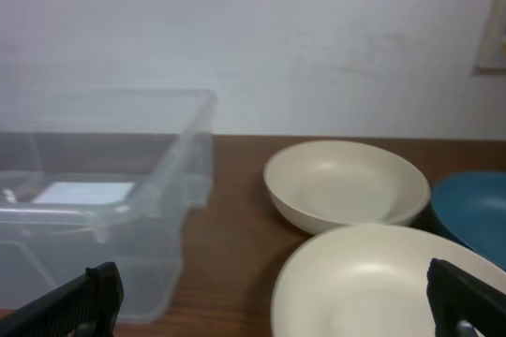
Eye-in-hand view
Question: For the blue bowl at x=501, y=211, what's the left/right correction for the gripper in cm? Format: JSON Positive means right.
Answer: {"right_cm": 29.6}

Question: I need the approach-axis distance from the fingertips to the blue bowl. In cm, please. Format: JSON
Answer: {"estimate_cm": 25.5}

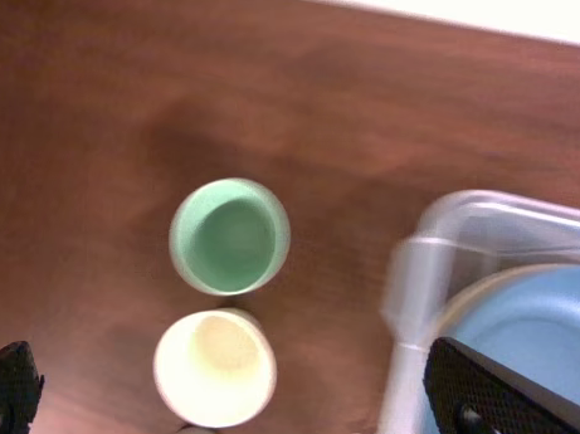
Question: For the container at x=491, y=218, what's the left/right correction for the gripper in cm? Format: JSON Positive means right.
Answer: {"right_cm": 13.6}

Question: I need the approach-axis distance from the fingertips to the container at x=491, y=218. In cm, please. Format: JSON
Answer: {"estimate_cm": 12.3}

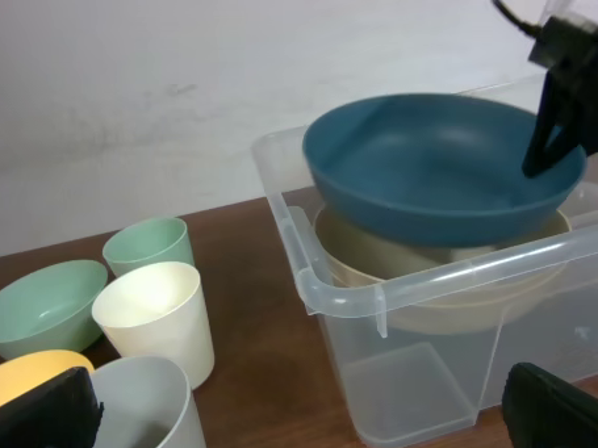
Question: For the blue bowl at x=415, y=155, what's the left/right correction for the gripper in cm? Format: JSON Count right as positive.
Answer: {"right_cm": 10.1}

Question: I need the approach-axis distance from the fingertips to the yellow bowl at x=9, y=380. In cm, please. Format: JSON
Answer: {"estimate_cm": 16.4}

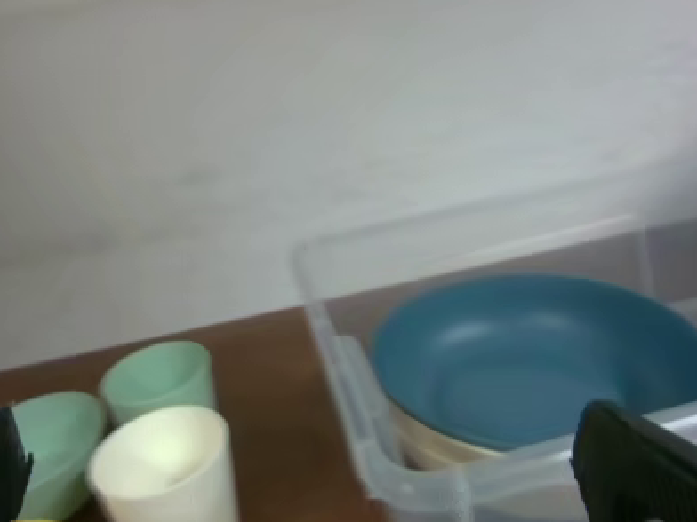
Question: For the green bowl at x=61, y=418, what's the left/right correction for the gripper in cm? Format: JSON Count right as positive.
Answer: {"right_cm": -20.3}

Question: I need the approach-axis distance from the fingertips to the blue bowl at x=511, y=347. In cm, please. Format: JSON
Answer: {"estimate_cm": 28.7}

